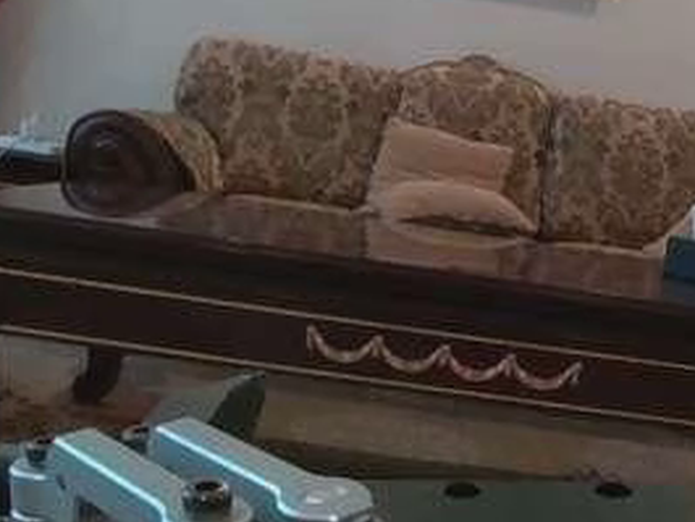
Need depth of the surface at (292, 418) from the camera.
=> 2.56 m
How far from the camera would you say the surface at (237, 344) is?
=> 1.73 m
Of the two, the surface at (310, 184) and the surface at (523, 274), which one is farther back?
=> the surface at (310, 184)
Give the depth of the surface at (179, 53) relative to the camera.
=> 3.82 m
